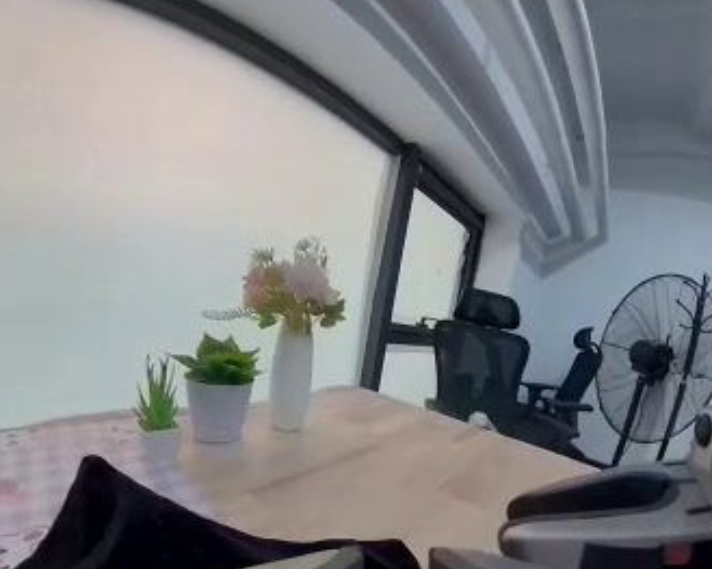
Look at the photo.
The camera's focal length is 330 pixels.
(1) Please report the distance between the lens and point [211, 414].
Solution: Approximately 44.4cm.
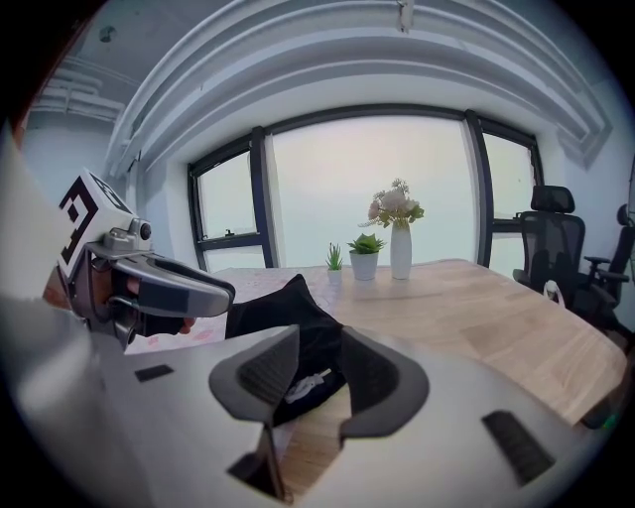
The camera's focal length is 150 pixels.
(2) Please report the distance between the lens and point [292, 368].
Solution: Approximately 8.8cm.
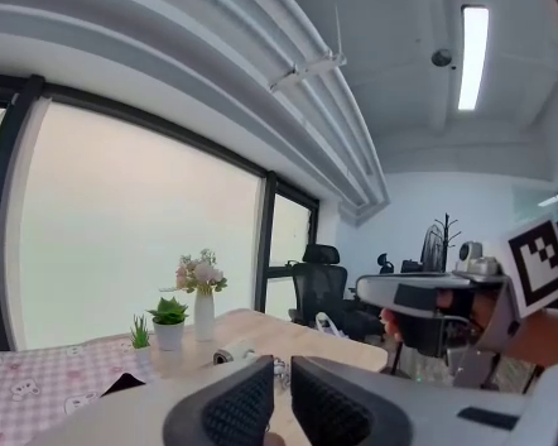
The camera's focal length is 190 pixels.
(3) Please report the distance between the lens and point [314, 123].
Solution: Approximately 133.2cm.
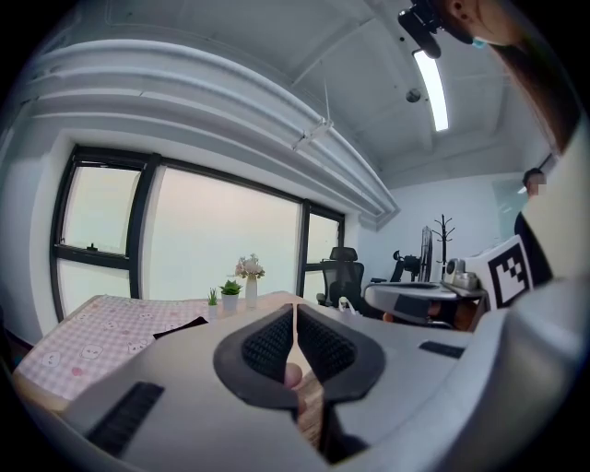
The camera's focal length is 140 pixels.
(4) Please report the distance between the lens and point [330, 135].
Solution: Approximately 95.1cm.
